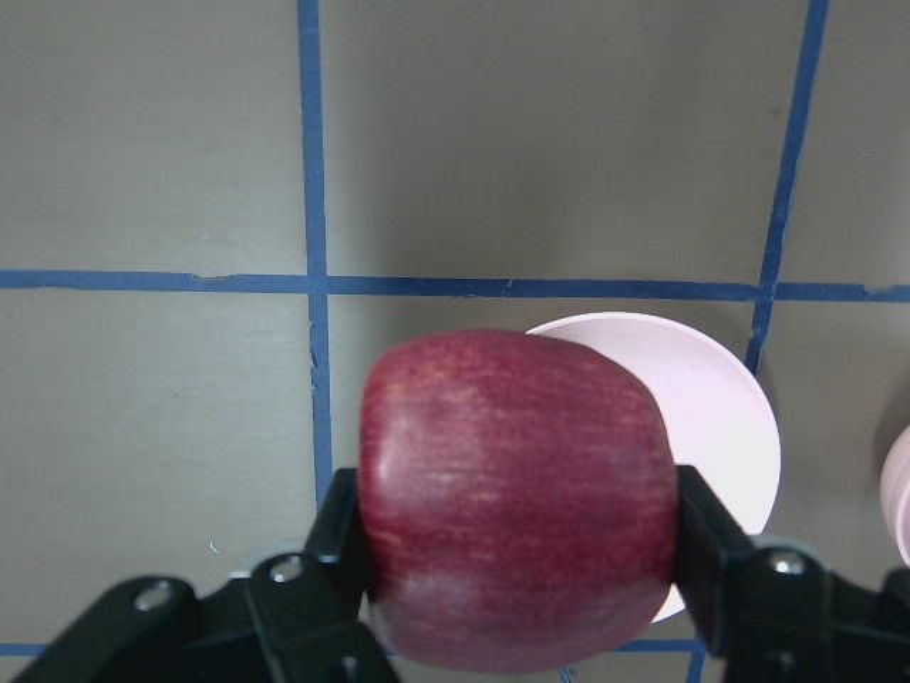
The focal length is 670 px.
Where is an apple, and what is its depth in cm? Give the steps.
Pixel: (516, 477)
Edges: (360, 501), (677, 501)
Size in the image = 677 - 360 = 317 px
Actual size ≈ 6.4 cm
Distance = focal length × actual size / size in the image = 670 × 6.4 / 317 = 13.5 cm
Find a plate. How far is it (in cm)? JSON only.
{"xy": [715, 409], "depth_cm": 37.0}
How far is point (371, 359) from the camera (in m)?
0.365
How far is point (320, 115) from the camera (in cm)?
32.5
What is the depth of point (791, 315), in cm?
36.6
